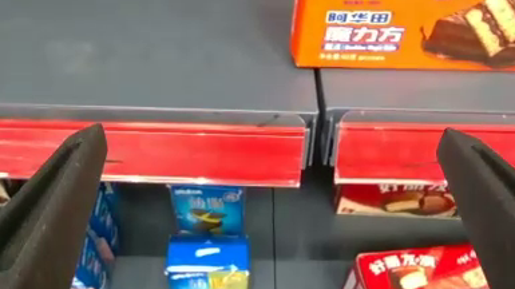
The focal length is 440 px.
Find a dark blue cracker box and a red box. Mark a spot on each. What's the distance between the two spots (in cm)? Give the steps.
Dark blue cracker box: at (209, 205), depth ≈ 58.4 cm
Red box: at (411, 286), depth ≈ 49.3 cm
Difference across the image ≈ 25.0 cm
Depth difference = 58.4 - 49.3 = 9.1 cm
Straight-line distance = √(difference across the image² + depth difference²) = √(25.0² + 9.1²) = 26.6 cm
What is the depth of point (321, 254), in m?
0.639
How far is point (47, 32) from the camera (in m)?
0.312
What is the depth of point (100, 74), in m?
0.286
